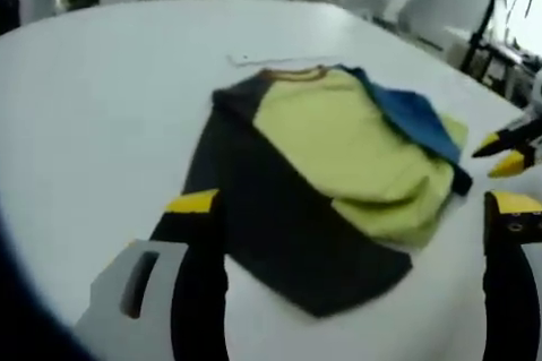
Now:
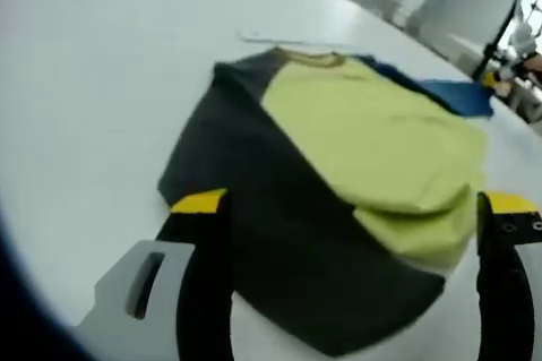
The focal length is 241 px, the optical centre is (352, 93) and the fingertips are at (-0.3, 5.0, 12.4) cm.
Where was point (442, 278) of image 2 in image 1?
[408, 255]
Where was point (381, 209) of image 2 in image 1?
[355, 200]
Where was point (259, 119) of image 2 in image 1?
[252, 136]
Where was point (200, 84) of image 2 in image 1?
[201, 113]
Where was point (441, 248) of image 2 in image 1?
[406, 230]
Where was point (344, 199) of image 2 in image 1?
[323, 194]
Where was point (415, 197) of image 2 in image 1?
[384, 189]
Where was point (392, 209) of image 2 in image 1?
[363, 200]
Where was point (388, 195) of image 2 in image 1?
[361, 188]
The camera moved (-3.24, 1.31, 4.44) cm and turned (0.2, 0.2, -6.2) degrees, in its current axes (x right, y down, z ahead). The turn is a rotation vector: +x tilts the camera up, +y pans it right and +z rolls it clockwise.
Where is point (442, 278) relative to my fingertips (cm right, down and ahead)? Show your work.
Match in image 1: (408, 255)
Lens distortion: too large to triangulate
Depth by eye ≈ 12.4 cm
Right of the camera ≈ 6.4 cm
Down from the camera ≈ 13.1 cm
From the fingertips = (right, down, depth) − fingertips = (6.4, 13.1, 12.4) − (-0.3, 5.0, 12.4) = (6.7, 8.1, 0.0) cm
Between the fingers? no
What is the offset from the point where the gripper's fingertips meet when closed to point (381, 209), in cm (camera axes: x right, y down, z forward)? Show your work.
Match in image 1: (355, 200)
Lens distortion: too large to triangulate
Depth by eye ≈ 16.5 cm
Right of the camera ≈ 2.2 cm
Down from the camera ≈ 8.8 cm
From the fingertips = (right, down, depth) − fingertips = (2.2, 8.8, 16.5) − (-0.3, 5.0, 12.4) = (2.5, 3.8, 4.1) cm
Between the fingers? no
